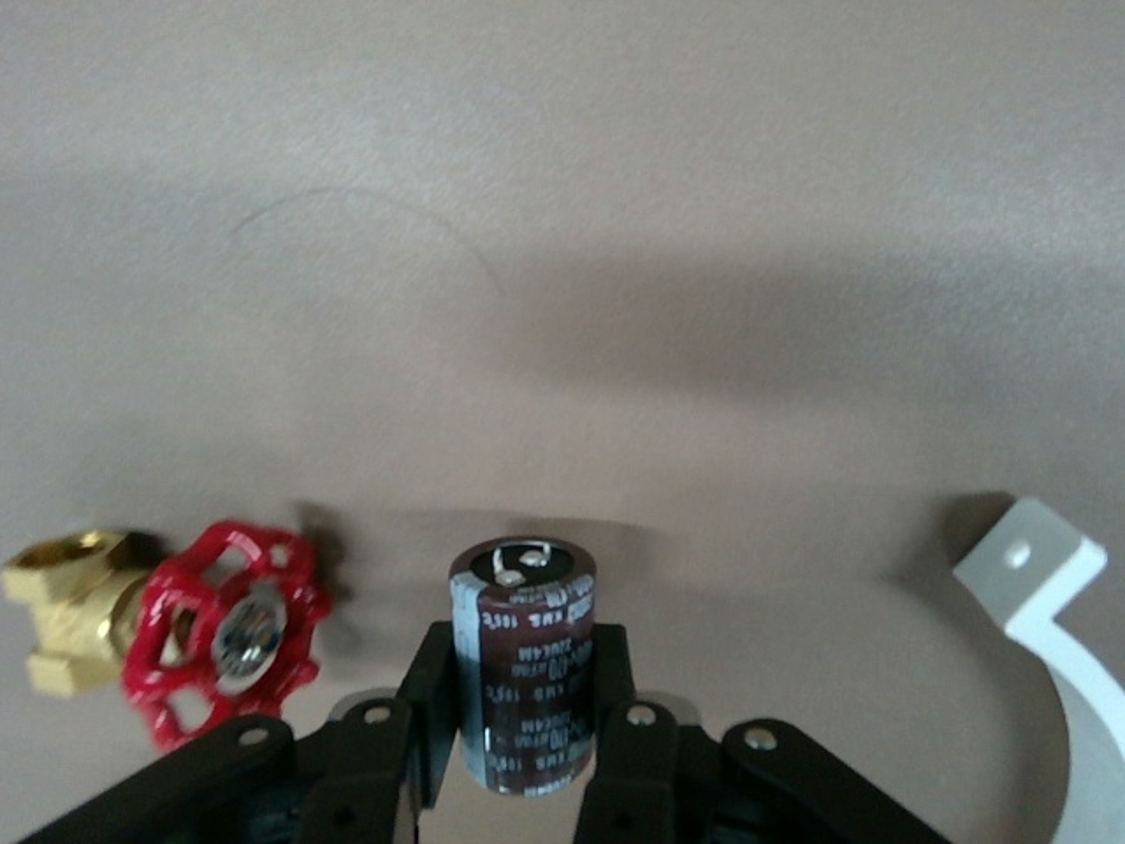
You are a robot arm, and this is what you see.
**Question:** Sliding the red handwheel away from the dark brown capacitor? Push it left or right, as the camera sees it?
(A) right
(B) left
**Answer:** B

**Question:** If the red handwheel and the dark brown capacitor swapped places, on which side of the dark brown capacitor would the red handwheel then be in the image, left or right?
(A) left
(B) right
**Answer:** B

